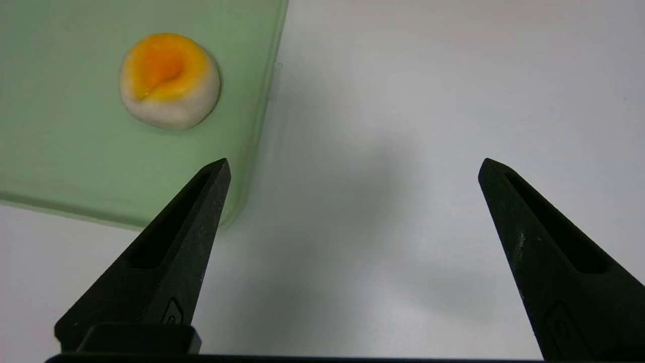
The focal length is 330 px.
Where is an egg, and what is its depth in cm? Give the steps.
Location: (169, 77)
Opposite edges: (121, 65), (217, 96)
Apparent size = √((217 − 121)² + (96 − 65)²) = 101 px
Actual size ≈ 6.5 cm
Distance from the camera = focal length × actual size / apparent size = 330 × 6.5 / 101 = 21.2 cm
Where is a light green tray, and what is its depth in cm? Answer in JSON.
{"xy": [97, 167], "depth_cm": 24.3}
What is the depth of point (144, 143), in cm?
24.3
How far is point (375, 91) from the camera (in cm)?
23.9
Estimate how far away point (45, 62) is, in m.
0.258
